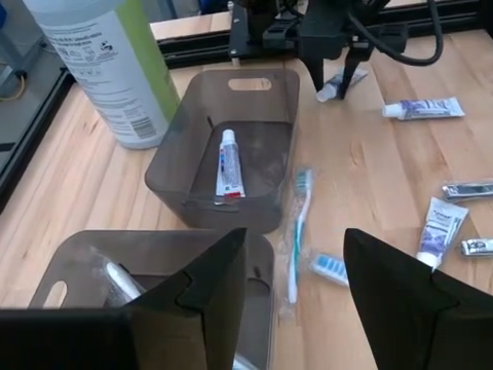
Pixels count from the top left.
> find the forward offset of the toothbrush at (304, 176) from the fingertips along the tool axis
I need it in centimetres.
About 28.0 centimetres.
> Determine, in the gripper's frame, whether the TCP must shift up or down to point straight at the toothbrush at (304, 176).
Go down.
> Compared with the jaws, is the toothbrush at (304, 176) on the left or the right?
Right, judging by the image.
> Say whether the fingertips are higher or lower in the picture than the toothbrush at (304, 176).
The fingertips are lower in the picture.
